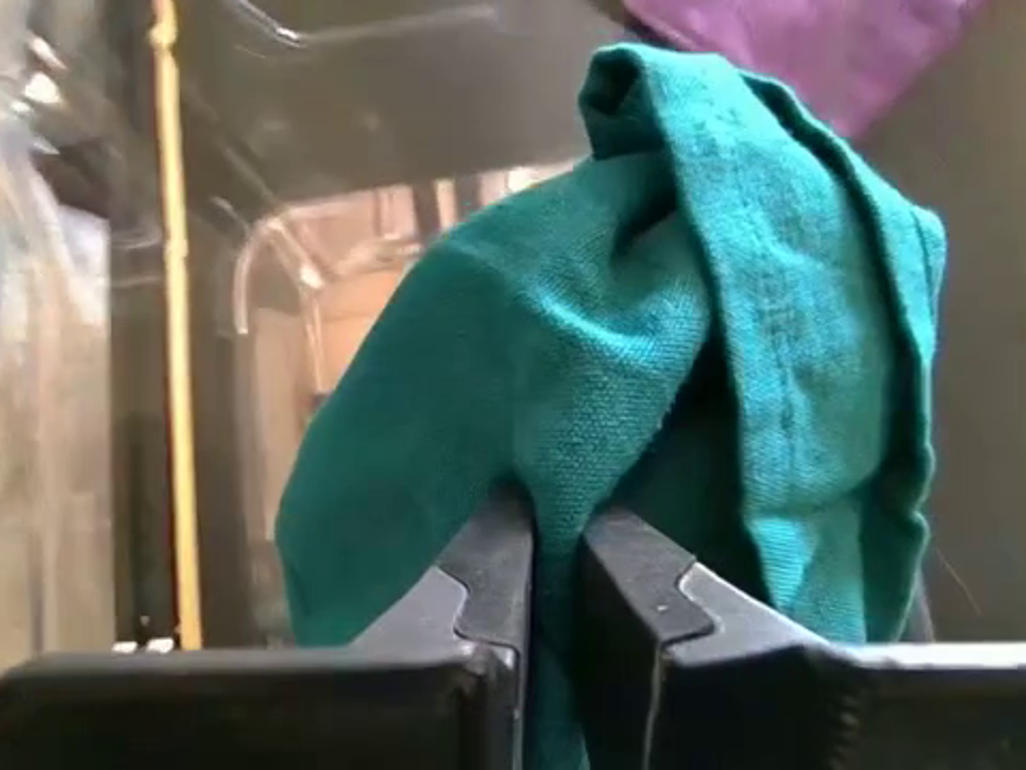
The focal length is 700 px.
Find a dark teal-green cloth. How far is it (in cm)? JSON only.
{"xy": [648, 345], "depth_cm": 8.9}
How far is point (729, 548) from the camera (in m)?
0.097
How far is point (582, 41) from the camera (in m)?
0.237
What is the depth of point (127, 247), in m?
0.238
